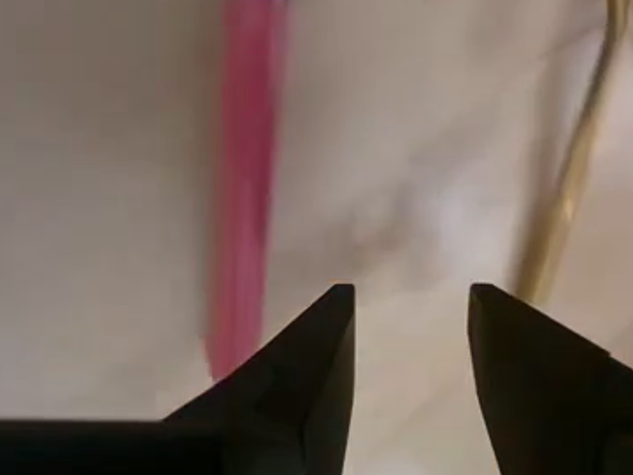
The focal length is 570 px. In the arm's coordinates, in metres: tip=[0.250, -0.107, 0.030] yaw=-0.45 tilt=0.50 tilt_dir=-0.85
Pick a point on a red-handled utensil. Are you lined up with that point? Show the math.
Red-handled utensil: at (249, 149)
Where the gripper would land: (323, 207)
Offset right in the picture ~ -0.018 m
Offset up in the picture ~ 0.022 m
Picture right, in the arm's axes = (cos(yaw), sin(yaw)) = (cos(-0.45), sin(-0.45)) = (0.900, -0.435)
Picture up, in the arm's axes = (-sin(yaw), cos(yaw)) = (0.435, 0.900)
Move = offset right * picture right + offset up * picture up = -0.018 * (0.900, -0.435) + 0.022 * (0.435, 0.900) = (-0.007, 0.028) m
New position = tip + move = (0.250, -0.107) + (-0.007, 0.028) = (0.243, -0.079) m
Length of the move = sqrt((-0.007)**2 + 0.028**2) = 0.029 m
Lined up (within 0.02 m)? 0.029 >= 0.02, so no
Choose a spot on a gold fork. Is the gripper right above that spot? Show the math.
Gold fork: at (595, 99)
Where the gripper would land: (323, 207)
Offset right in the picture ~ 0.083 m
Offset up in the picture ~ 0.017 m
Picture right, in the arm's axes = (cos(yaw), sin(yaw)) = (cos(-0.45), sin(-0.45)) = (0.900, -0.435)
Picture up, in the arm's axes = (-sin(yaw), cos(yaw)) = (0.435, 0.900)
Move = offset right * picture right + offset up * picture up = 0.083 * (0.900, -0.435) + 0.017 * (0.435, 0.900) = (0.082, -0.021) m
New position = tip + move = (0.250, -0.107) + (0.082, -0.021) = (0.332, -0.128) m
Length of the move = sqrt(0.082**2 + (-0.021)**2) = 0.085 m
Lined up (within 0.02 m)? 0.085 >= 0.02, so no
